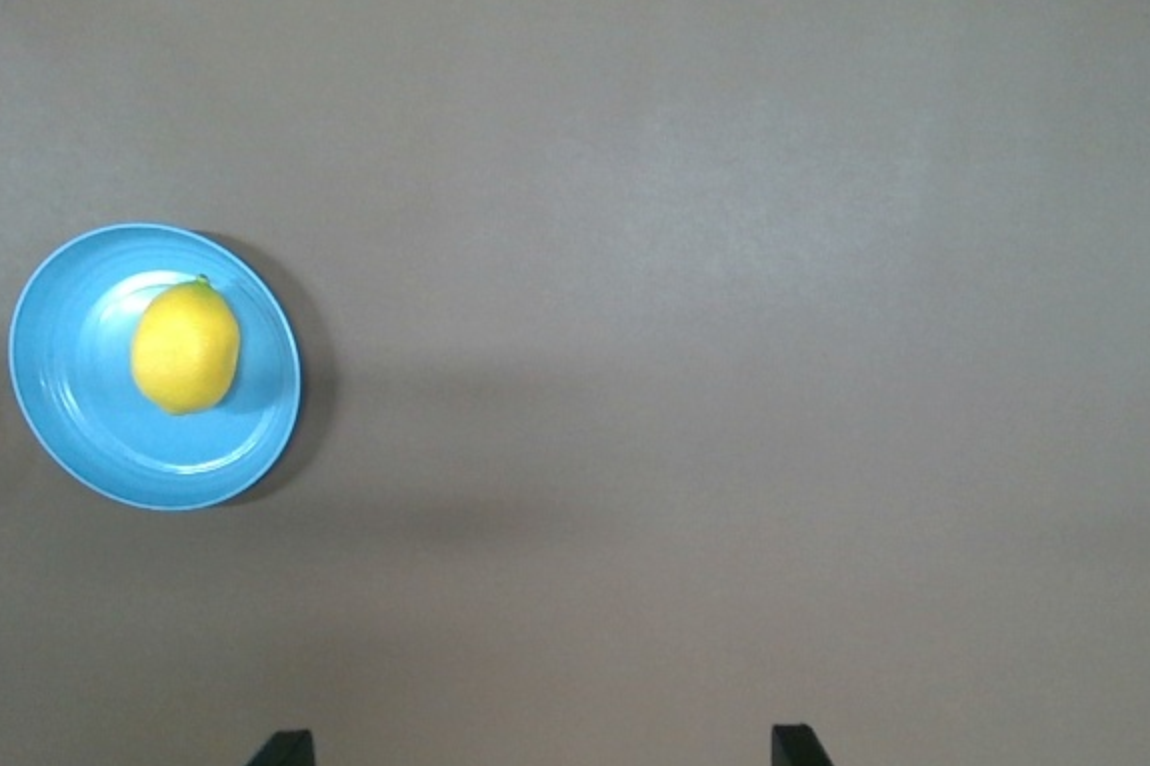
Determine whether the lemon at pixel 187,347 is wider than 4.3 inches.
No.
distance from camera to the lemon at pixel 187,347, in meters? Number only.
0.487
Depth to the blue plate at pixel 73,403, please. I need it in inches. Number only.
21.3
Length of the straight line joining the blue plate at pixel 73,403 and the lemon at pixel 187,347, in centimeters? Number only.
12.6
